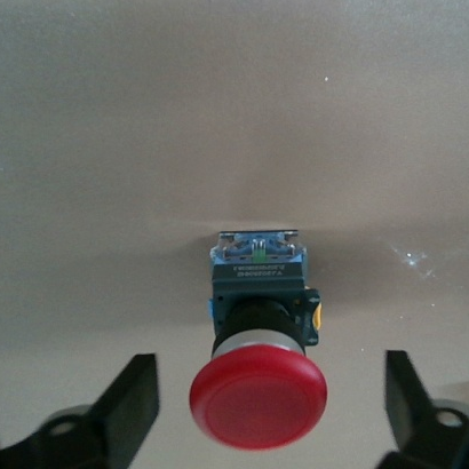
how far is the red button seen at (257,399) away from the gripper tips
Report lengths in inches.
Looks like 1.8 in.
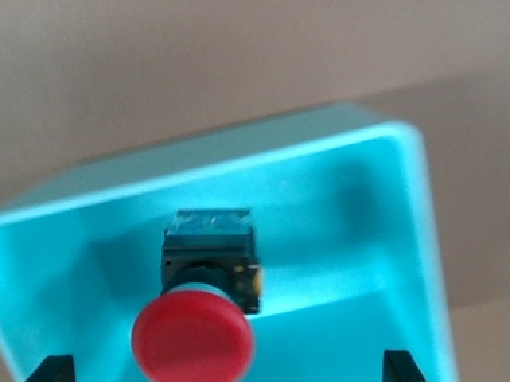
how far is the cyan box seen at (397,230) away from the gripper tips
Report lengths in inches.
Looks like 2.9 in.
